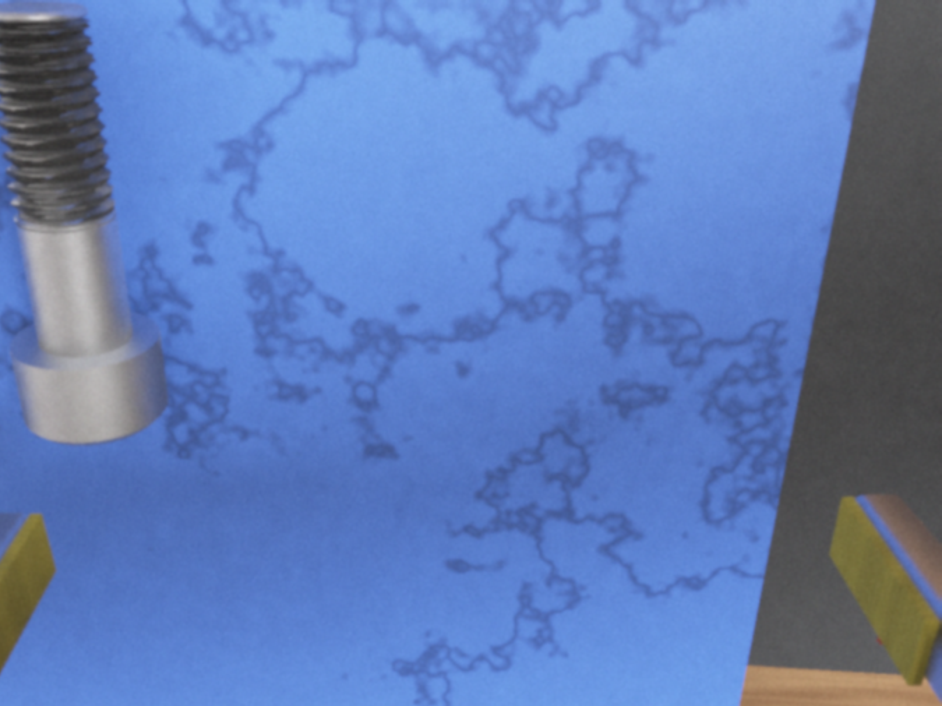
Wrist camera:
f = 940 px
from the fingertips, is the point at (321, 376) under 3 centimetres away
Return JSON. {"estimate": false}
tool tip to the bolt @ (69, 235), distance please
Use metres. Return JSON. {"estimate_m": 0.077}
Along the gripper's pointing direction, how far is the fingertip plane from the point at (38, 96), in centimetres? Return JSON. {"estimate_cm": 4.4}
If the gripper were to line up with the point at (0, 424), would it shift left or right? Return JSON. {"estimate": "left"}
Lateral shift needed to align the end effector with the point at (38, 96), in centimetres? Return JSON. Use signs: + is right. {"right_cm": -6.0}
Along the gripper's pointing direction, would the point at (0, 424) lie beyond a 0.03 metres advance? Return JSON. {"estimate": true}
